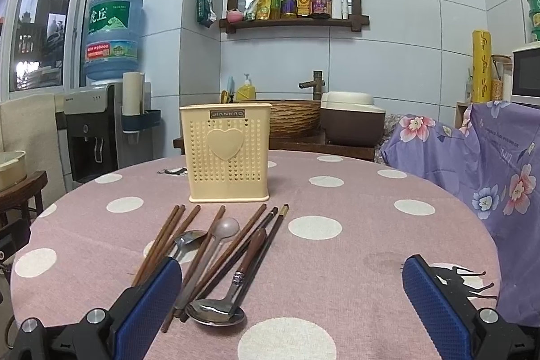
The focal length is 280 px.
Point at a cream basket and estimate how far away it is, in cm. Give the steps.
Position in the image: (224, 137)
Opposite edges: (185, 153), (267, 152)
Span in the image = sqrt((267 - 185)^2 + (153 - 152)^2) = 82 px
Actual span ≈ 13.1 cm
Depth = focal length * actual span / span in the image = 280 * 13.1 / 82 = 44.7 cm
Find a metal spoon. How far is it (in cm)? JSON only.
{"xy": [224, 229], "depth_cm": 33.0}
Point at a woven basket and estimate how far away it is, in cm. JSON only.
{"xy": [291, 117], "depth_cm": 101.2}
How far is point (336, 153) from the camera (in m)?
0.949
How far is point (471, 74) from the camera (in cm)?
115.5
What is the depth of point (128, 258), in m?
0.268
